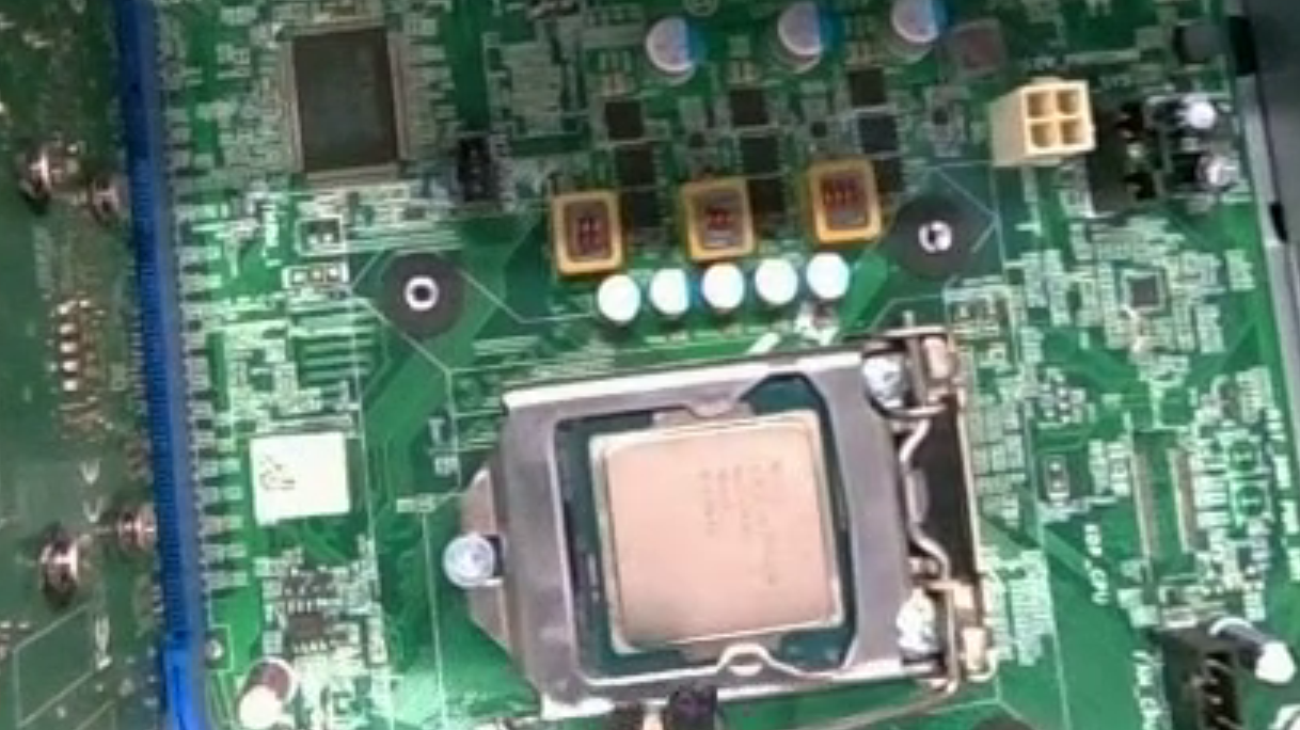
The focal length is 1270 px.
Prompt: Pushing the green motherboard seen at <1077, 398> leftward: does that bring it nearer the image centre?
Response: yes

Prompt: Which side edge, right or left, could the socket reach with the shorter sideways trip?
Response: right

